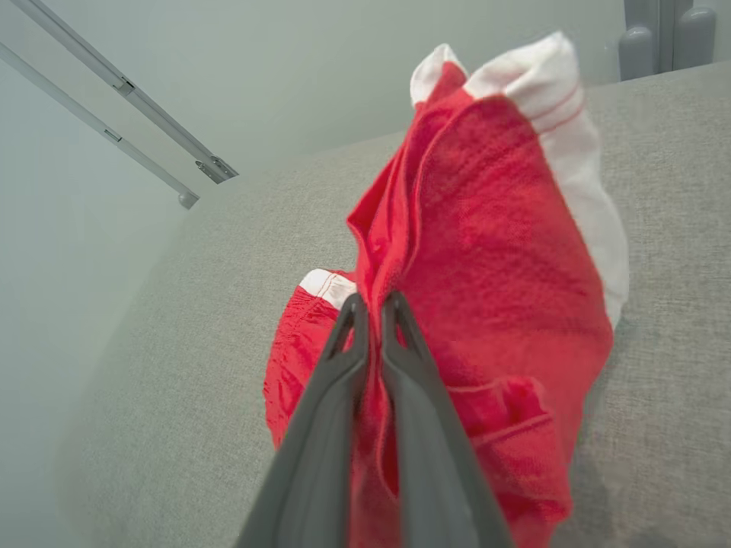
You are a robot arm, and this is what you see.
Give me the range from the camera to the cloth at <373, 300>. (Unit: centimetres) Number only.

9.8

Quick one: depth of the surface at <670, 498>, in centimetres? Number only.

15.2

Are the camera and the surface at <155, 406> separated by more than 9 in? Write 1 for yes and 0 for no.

1

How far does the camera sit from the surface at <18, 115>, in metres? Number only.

0.777

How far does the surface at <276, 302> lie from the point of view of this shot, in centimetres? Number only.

34.7

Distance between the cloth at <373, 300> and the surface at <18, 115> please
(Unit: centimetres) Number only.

107.2

